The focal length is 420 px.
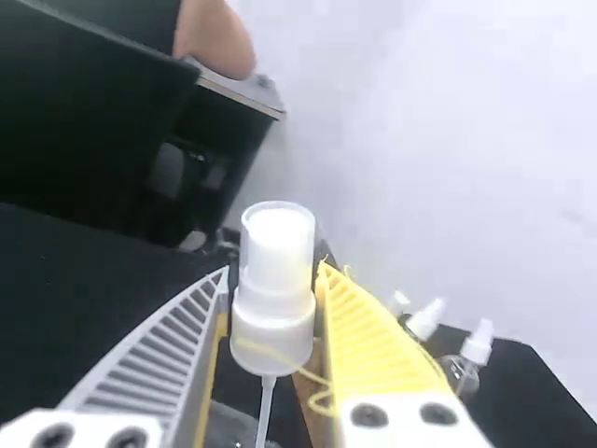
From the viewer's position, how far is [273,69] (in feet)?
4.372

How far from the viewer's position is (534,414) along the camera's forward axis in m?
0.605

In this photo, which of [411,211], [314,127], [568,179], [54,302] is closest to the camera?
[54,302]

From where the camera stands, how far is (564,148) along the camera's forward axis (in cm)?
78.1

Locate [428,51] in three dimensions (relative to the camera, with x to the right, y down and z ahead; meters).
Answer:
(0.364, -0.430, 1.093)

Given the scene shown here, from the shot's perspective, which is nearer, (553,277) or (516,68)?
(553,277)

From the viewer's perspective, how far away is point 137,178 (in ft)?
2.504

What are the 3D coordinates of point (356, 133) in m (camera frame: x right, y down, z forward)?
(0.206, -0.253, 1.245)

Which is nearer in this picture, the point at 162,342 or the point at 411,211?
the point at 162,342

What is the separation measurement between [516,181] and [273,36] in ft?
2.718

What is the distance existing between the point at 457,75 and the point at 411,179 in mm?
265

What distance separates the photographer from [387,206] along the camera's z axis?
1102 mm

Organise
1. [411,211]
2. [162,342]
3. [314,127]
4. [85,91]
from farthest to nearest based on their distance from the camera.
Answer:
[314,127] → [411,211] → [85,91] → [162,342]

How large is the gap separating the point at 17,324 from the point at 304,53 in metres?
1.164

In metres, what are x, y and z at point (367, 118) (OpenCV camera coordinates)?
(0.234, -0.291, 1.221)

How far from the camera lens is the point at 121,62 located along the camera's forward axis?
2.069 feet

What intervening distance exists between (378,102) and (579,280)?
691 mm

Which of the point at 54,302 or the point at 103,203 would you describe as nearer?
the point at 54,302

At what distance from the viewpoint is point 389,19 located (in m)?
1.203

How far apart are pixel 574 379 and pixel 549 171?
0.367m

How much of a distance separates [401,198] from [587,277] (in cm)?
44.5

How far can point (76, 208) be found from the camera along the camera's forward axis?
2.499 feet

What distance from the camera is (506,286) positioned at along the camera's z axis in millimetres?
808
